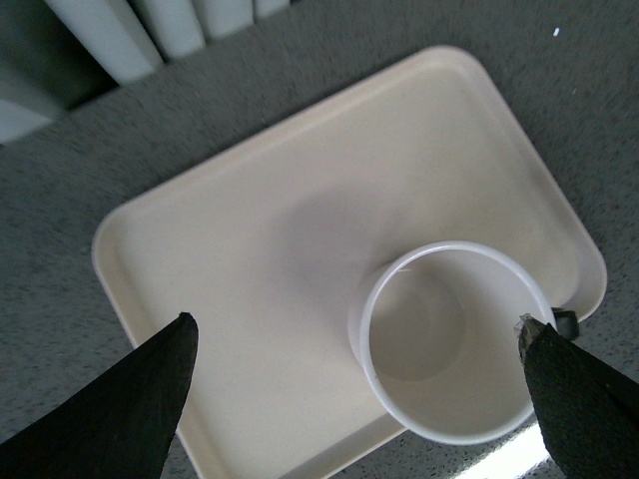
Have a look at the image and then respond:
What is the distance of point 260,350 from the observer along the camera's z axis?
26.0 cm

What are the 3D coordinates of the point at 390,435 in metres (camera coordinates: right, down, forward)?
(0.045, 0.120, 0.250)

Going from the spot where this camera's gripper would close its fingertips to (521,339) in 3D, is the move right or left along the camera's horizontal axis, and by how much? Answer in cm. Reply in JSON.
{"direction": "right", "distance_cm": 4.2}

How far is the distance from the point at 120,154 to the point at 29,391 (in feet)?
0.544

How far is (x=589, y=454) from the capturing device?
77 mm

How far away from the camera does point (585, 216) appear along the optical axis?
0.284 m

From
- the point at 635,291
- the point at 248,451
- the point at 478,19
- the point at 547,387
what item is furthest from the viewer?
the point at 478,19

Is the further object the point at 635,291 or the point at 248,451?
the point at 635,291

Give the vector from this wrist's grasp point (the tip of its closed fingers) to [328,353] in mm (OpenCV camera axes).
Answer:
(-2, 49, 159)

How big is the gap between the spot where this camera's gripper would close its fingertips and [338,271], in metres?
0.168

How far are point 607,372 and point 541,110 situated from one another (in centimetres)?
27.6

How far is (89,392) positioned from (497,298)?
20.9 centimetres

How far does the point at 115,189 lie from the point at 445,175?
232 mm

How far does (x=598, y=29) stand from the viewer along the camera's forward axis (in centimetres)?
31.0

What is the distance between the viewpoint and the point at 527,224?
281 mm

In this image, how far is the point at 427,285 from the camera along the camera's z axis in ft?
0.881

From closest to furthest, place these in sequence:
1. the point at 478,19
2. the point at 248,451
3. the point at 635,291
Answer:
the point at 248,451 < the point at 635,291 < the point at 478,19

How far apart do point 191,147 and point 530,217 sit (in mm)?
246

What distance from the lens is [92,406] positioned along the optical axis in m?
0.067

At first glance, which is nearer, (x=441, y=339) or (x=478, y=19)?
(x=441, y=339)

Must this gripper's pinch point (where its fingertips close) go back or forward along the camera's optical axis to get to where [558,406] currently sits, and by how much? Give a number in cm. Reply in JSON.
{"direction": "back", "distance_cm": 1.7}

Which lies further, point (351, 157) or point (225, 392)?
point (351, 157)

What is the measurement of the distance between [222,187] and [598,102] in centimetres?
28.9

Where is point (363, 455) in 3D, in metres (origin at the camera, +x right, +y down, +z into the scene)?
(0.029, 0.133, 0.252)

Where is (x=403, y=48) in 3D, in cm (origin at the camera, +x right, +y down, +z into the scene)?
(6.5, -15.0, 30.1)

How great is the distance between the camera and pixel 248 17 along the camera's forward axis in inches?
11.71

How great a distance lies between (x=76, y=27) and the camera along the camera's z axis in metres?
0.243
